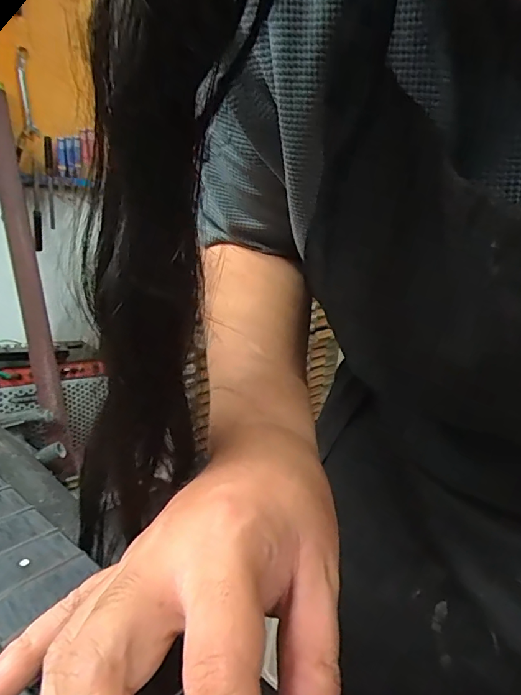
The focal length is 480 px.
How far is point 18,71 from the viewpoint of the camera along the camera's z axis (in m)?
1.06

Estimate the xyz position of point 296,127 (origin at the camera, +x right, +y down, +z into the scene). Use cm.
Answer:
(1.8, -10.8, 23.4)

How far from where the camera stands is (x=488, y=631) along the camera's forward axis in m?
0.41

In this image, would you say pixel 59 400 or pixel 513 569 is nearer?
pixel 513 569

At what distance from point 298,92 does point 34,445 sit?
1075 mm

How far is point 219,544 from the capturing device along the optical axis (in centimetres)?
16.6

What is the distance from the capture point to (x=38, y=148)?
1098 millimetres

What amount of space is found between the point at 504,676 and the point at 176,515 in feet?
1.27

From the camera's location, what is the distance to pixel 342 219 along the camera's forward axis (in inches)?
9.36

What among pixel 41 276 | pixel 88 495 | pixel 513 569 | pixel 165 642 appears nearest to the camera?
pixel 165 642

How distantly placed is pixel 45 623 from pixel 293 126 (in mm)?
240

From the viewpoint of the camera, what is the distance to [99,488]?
9.81 inches

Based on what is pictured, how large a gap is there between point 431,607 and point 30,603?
0.36 m

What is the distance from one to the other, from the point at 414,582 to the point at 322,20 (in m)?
0.44

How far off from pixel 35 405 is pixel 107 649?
3.715 feet

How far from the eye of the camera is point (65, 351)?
1.18 meters

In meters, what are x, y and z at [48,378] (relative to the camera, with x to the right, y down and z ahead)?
(-0.492, 0.071, 1.110)

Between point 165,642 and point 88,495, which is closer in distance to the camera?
point 165,642

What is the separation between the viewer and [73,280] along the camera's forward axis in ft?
3.99

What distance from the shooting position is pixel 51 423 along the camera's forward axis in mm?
1115

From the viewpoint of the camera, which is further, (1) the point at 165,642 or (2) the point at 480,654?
(2) the point at 480,654

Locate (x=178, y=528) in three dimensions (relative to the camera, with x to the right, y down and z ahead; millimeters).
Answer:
(-31, 68, 180)

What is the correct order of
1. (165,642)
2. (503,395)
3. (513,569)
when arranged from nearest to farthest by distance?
(165,642), (503,395), (513,569)
